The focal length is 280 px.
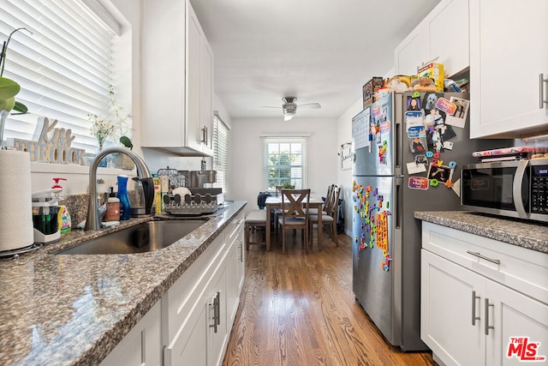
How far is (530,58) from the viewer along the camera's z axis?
1.29 m

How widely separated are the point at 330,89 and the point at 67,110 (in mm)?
3626

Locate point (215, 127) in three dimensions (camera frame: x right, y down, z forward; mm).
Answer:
(-909, -862, 4359)

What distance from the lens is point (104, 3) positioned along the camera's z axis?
1.61 metres

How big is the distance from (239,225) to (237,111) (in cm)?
384

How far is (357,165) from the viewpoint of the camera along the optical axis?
2.37m

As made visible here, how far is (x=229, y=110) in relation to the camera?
218 inches

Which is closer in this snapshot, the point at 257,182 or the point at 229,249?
the point at 229,249

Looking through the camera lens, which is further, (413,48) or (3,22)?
(413,48)

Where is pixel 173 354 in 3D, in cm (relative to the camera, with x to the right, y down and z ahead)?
(-26, 44, 73)

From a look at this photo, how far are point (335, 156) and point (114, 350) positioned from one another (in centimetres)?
606

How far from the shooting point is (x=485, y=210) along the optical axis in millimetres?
1426

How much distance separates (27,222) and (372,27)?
9.21ft

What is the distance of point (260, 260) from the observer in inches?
146

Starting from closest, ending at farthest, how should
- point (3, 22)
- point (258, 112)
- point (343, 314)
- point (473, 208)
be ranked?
point (3, 22) < point (473, 208) < point (343, 314) < point (258, 112)

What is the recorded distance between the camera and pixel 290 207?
13.7ft

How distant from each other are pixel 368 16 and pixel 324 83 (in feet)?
5.49

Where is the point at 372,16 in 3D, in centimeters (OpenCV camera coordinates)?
(83, -140, 238)

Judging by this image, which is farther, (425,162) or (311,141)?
(311,141)

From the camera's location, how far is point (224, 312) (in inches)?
61.5

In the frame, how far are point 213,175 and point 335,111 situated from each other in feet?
12.3

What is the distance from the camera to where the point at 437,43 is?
204cm

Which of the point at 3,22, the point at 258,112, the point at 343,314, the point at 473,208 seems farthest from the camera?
the point at 258,112
